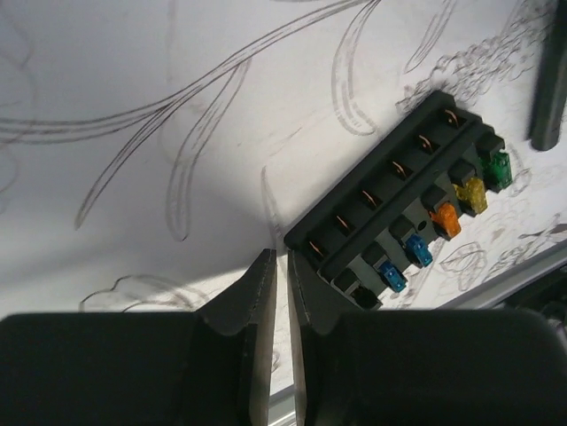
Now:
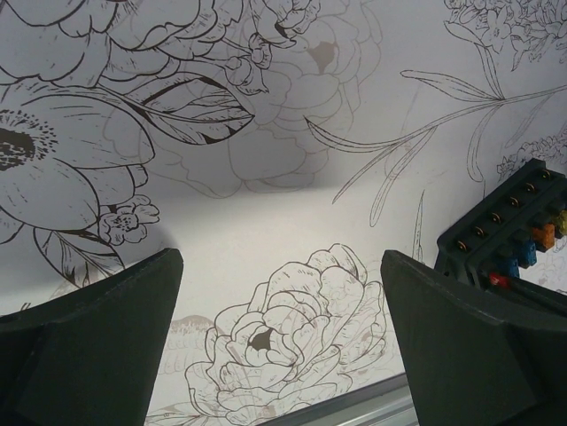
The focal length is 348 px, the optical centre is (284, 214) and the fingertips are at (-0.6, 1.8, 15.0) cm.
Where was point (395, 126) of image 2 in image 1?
[151, 76]
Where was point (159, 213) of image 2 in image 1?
out of view
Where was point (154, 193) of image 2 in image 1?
out of view
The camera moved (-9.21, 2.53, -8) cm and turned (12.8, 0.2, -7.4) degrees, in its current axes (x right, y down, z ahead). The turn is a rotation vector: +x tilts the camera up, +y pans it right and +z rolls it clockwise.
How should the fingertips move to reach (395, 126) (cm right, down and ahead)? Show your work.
Same point in image 1: (151, 76)
Lens distortion: small
Without the rotation = (151, 76) rotated by (-12.8, -0.2, 7.4) degrees = (171, 145)
Parallax in x = 171 - 395 = -224 px
Pixels from centre = 171 - 284 = -113 px
Depth = (focal length * move right - pixels from centre * move ahead) / parallax = (348 * (-9.21) - (-113) * (-8)) / (-224) = (-3205.08 - 904) / (-224) = -4109.08 / (-224) = 18.3 cm
Right of the camera = (x - centre x) * depth / focal length = (395 - 284) * 18.3 / 348 = 5.8 cm
Down from the camera = (y - centre y) * depth / focal length = (126 - 214) * 18.3 / 348 = -4.6 cm
From the fingertips = (right, down, depth) - fingertips = (5.8, -4.6, 18.3) - (-0.6, 1.8, 15.0) = (6.4, -6.4, 3.3) cm
Would the fingertips close on that exact spot? no
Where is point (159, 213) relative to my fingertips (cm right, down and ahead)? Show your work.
Same point in image 1: out of view, so can't triangulate
Depth by eye: about 14.9 cm
Right of the camera = (x - centre x) * depth / focal length = (159 - 284) * 14.9 / 348 = -5.4 cm
Down from the camera = (y - centre y) * depth / focal length = (213 - 214) * 14.9 / 348 = 0.0 cm
From the fingertips = (right, down, depth) - fingertips = (-5.4, 0.0, 14.9) - (-0.6, 1.8, 15.0) = (-4.8, -1.8, -0.1) cm
Would the fingertips close on that exact spot? maybe
